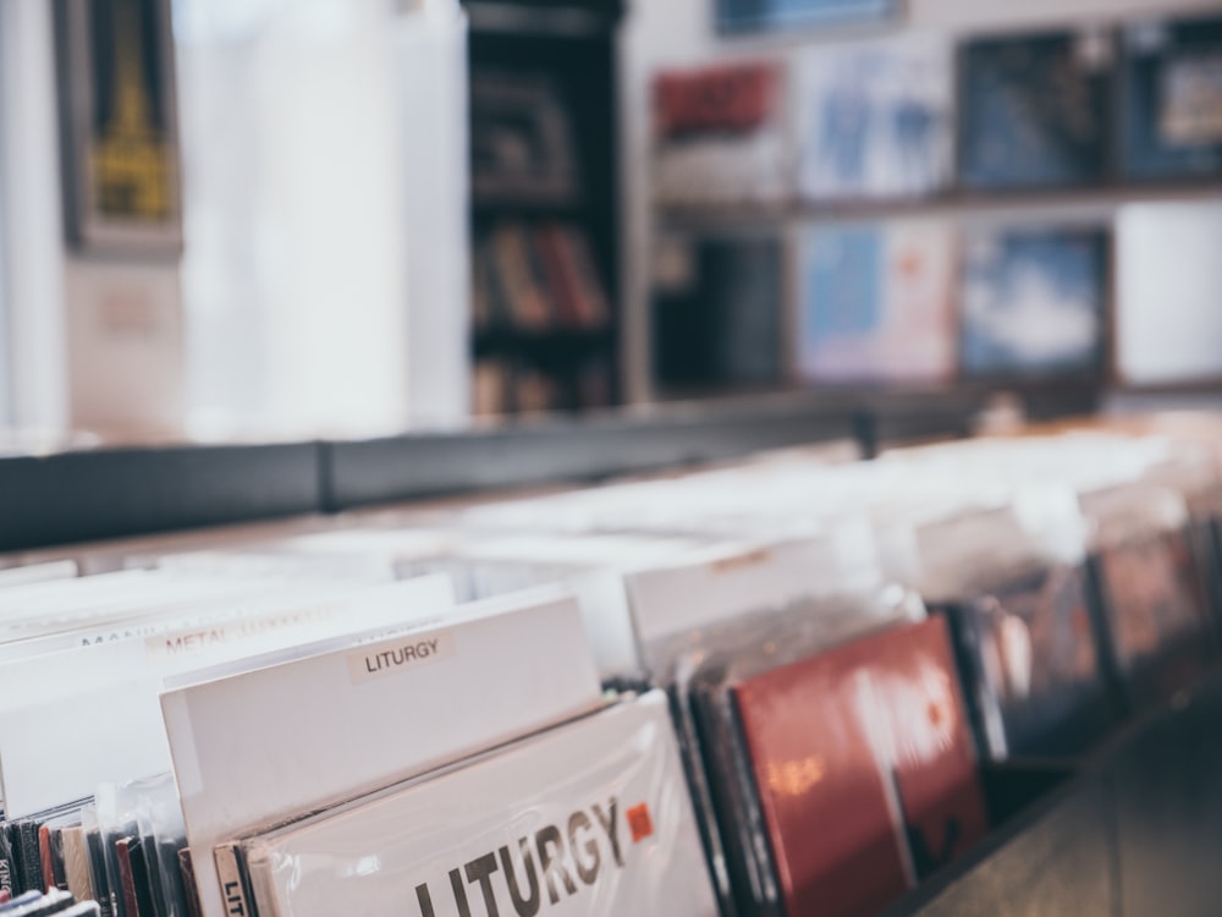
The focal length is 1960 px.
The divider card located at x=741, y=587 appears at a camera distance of 215 cm.
